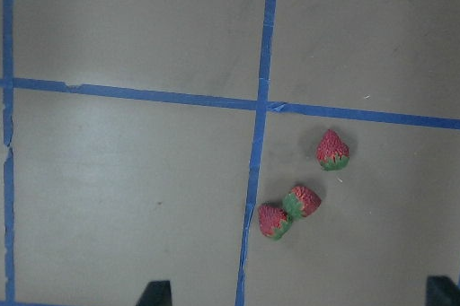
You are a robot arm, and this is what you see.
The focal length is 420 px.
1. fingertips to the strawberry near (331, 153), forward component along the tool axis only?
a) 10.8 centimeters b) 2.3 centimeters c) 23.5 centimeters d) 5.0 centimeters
c) 23.5 centimeters
